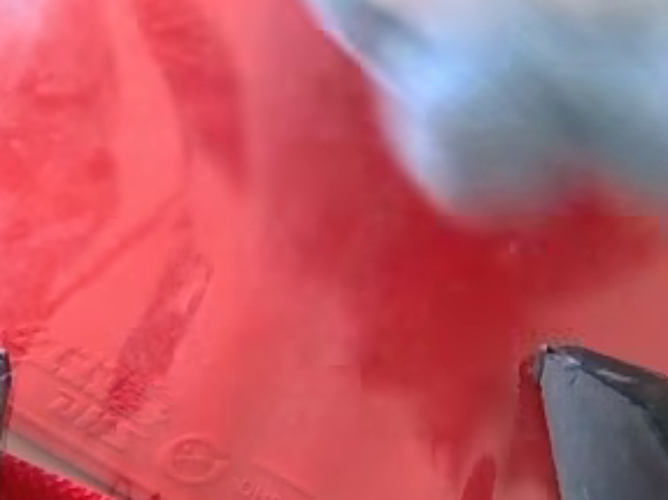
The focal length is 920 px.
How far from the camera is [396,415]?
140mm

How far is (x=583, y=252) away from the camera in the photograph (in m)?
0.153

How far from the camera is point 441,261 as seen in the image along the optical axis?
149 mm

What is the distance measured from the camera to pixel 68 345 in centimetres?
13.7

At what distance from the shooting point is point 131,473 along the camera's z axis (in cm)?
13.2

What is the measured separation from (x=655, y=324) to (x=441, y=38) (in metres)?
0.059

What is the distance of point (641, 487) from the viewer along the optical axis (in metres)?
0.098

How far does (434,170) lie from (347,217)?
1.6cm

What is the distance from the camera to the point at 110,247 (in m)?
0.144

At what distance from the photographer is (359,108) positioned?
15.7cm

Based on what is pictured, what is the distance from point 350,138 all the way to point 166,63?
0.034 meters

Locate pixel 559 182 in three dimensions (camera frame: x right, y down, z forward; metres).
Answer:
(0.036, -0.011, 0.156)

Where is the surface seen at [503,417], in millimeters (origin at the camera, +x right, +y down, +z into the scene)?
(25, 26, 141)

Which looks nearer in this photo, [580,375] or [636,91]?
[580,375]

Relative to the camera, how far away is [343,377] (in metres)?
0.141

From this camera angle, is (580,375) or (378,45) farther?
(378,45)

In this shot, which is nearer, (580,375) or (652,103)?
(580,375)

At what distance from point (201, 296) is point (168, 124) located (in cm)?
3.1

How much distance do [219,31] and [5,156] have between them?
0.043 m

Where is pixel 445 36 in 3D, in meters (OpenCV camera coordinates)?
(0.018, -0.036, 0.163)
